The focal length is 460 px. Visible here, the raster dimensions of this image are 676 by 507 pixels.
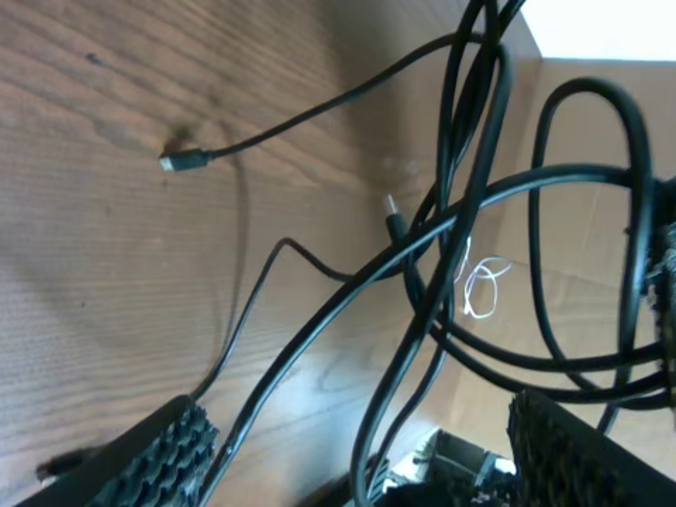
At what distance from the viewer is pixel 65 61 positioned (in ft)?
0.74

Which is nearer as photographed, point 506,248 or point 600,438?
point 600,438

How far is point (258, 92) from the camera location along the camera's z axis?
32.9cm

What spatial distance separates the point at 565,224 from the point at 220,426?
0.76 m

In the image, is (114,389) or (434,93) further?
(434,93)

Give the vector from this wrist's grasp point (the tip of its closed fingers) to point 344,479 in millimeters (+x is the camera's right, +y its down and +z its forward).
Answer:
(6, 277, 531)

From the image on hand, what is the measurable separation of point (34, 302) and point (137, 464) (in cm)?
21.5

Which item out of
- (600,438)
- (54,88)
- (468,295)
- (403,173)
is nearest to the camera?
(600,438)

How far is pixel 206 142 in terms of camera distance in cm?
30.4

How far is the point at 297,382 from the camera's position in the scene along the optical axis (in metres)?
0.47

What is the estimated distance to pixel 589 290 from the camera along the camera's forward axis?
85.4 cm

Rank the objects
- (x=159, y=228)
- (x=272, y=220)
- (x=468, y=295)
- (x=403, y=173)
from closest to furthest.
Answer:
(x=159, y=228) → (x=272, y=220) → (x=403, y=173) → (x=468, y=295)

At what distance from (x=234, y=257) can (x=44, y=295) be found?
0.434ft

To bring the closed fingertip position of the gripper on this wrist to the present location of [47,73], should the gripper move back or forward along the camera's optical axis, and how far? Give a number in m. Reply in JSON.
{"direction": "forward", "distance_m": 0.125}

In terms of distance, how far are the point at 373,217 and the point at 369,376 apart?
0.23 meters

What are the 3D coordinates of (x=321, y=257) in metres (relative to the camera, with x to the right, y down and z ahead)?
(-0.015, 0.004, 0.446)

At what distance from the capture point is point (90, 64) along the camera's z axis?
235 mm

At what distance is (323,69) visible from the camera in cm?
37.9

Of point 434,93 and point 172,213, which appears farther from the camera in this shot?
point 434,93

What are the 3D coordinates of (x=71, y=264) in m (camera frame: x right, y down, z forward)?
(-0.145, 0.006, 0.253)

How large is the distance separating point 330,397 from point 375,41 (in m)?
0.39

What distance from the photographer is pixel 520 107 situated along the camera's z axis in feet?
2.83

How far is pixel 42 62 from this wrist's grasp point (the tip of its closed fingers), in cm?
22.4

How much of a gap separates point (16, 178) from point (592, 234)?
0.90 m

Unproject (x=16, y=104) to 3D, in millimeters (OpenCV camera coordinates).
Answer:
(-147, -68, 213)

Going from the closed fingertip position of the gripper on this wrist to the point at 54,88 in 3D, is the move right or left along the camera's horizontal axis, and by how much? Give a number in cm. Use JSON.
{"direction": "left", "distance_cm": 14.0}

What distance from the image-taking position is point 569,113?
2.899 ft
